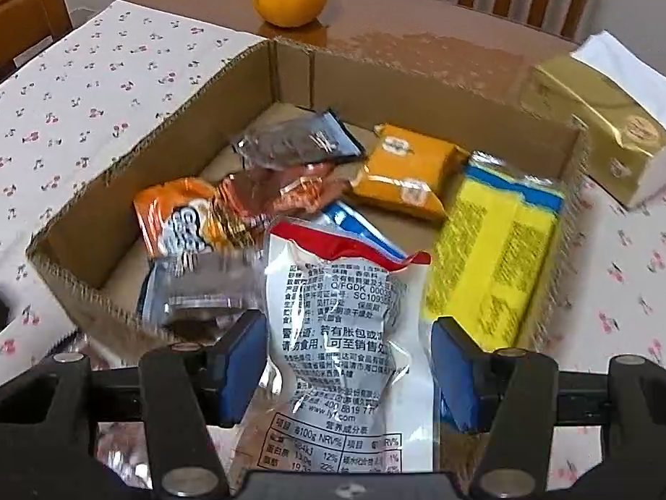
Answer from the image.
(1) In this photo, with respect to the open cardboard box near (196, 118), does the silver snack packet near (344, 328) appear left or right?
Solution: right
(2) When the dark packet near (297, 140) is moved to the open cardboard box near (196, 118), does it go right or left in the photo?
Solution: left
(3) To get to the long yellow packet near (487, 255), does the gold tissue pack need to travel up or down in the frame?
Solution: down
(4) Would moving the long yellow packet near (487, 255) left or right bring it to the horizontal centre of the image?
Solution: left
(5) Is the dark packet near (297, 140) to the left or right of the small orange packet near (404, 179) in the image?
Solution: left
